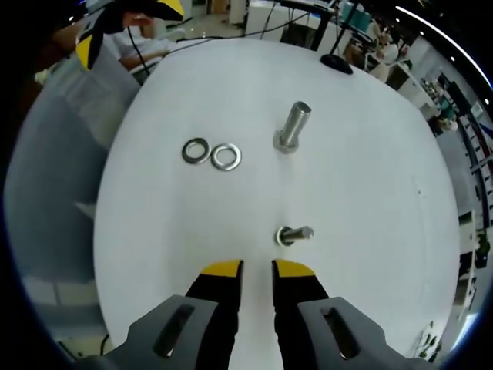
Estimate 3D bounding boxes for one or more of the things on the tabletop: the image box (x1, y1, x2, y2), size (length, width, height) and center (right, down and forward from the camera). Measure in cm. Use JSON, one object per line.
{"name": "silver metal bolt", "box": [275, 226, 314, 246], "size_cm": [1.8, 1.5, 6.0], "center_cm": [3.9, 4.3, 13.0]}
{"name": "silver metal bolt", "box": [273, 101, 311, 154], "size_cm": [3.5, 2.1, 6.5], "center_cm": [4.6, -6.2, 16.7]}

